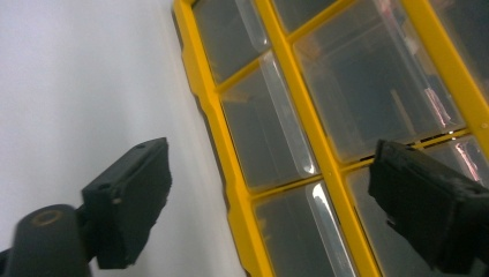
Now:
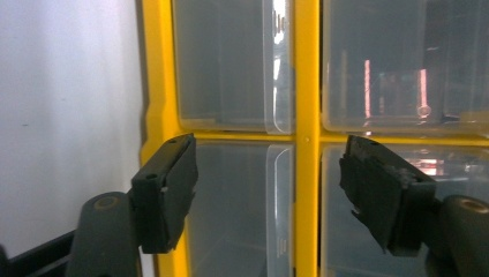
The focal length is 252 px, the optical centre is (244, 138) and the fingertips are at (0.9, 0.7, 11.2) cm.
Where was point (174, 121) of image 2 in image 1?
[244, 190]
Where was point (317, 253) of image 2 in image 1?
[377, 269]
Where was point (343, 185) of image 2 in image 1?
[372, 192]
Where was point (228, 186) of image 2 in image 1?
[291, 226]
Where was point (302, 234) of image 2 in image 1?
[355, 247]
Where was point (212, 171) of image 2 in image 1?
[278, 218]
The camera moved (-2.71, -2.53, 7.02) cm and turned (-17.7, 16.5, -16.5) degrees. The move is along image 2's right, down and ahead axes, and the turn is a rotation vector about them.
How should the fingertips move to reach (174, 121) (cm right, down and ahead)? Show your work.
Same point in image 1: (244, 190)
Lens distortion: small
Corrected for the turn = (244, 190) rotated by (17.7, -16.5, 16.5) degrees = (166, 99)
Parallax in y = 99 - 121 = -22 px
Pixels from centre = 99 - 138 = -39 px
Depth = (focal length * move down - pixels from centre * move ahead) / parallax = (252 * (-2.53) - (-39) * 7.02) / (-22) = (-637.56 - (-273.78)) / (-22) = -363.78 / (-22) = 16.5 cm
Right of the camera = (x - centre x) * depth / focal length = (174 - 244) * 16.5 / 252 = -4.6 cm
Down from the camera = (y - centre y) * depth / focal length = (121 - 138) * 16.5 / 252 = -1.1 cm
From the fingertips = (right, down, depth) - fingertips = (-4.6, -1.1, 16.5) - (0.9, 0.7, 11.2) = (-5.5, -1.8, 5.3) cm
If I closed now, would that point be between the fingertips? no
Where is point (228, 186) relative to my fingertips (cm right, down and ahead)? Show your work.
Same point in image 1: (291, 226)
Lens distortion: small
Corrected for the turn = (291, 226) rotated by (17.7, -16.5, 16.5) degrees = (203, 144)
Parallax in y = 144 - 186 = -42 px
Pixels from centre = 144 - 138 = 6 px
Depth = (focal length * move down - pixels from centre * move ahead) / parallax = (252 * (-2.53) - 6 * 7.02) / (-42) = (-637.56 - 42.12) / (-42) = -679.68 / (-42) = 16.2 cm
Right of the camera = (x - centre x) * depth / focal length = (228 - 244) * 16.2 / 252 = -1.0 cm
Down from the camera = (y - centre y) * depth / focal length = (186 - 138) * 16.2 / 252 = 3.1 cm
From the fingertips = (right, down, depth) - fingertips = (-1.0, 3.1, 16.2) - (0.9, 0.7, 11.2) = (-1.9, 2.4, 5.0) cm
If I closed now, would that point be between the fingertips? no
